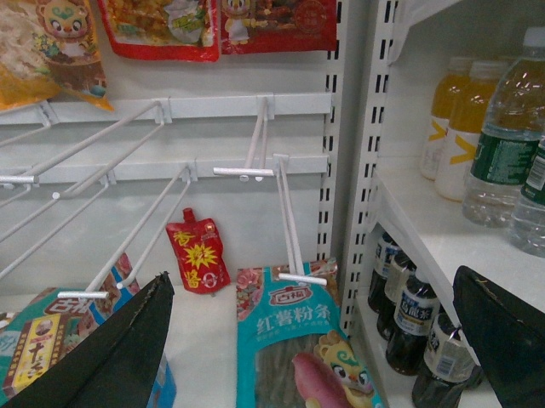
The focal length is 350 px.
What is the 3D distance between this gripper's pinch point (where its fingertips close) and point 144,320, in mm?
45

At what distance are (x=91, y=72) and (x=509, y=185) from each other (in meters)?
0.529

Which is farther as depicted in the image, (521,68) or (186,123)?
(186,123)

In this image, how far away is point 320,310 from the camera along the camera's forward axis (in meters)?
0.561

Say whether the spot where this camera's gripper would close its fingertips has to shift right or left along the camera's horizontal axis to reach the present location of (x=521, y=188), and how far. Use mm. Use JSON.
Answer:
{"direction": "right", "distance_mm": 257}

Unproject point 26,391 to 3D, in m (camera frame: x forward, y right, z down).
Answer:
(0.061, -0.045, 0.032)

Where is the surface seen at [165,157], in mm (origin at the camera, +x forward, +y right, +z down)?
(552, -184, -87)

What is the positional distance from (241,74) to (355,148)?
23.3cm

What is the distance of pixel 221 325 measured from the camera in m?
0.604

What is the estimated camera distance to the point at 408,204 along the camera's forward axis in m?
0.485

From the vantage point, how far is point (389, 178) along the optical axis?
0.564 metres

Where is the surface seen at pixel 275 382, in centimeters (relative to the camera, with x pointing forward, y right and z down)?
(46.9, -0.6, 23.6)

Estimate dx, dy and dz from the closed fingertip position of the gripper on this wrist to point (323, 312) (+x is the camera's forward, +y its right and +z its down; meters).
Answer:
(0.459, 0.061, 0.142)

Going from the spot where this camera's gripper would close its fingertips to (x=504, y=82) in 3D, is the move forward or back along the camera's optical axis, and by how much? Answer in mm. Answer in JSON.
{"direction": "forward", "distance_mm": 265}

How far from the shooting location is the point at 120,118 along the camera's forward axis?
0.492m

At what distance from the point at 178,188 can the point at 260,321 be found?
0.871 ft

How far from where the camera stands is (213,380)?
1.672ft

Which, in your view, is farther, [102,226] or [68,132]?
[102,226]

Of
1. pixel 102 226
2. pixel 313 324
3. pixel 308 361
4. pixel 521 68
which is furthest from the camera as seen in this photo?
pixel 102 226

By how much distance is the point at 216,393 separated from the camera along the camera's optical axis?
0.492 meters

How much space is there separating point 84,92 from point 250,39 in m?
0.229

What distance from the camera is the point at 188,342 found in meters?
0.571

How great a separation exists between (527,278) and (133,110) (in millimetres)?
524

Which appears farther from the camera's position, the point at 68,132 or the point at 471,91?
the point at 68,132

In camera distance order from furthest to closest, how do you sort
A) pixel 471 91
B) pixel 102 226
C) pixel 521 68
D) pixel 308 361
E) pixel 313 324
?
pixel 102 226
pixel 313 324
pixel 308 361
pixel 471 91
pixel 521 68

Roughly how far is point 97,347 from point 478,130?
1.559 ft

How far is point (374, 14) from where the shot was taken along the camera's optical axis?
490 millimetres
